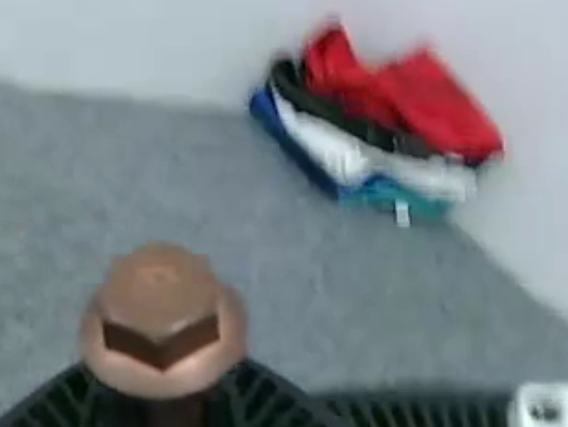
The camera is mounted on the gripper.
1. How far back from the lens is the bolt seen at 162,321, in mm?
103mm
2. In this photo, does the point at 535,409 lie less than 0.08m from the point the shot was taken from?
no
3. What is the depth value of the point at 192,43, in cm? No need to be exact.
66cm
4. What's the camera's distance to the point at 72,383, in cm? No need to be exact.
11cm
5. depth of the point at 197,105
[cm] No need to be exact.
70cm
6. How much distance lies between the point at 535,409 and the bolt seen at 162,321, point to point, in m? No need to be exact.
0.07m
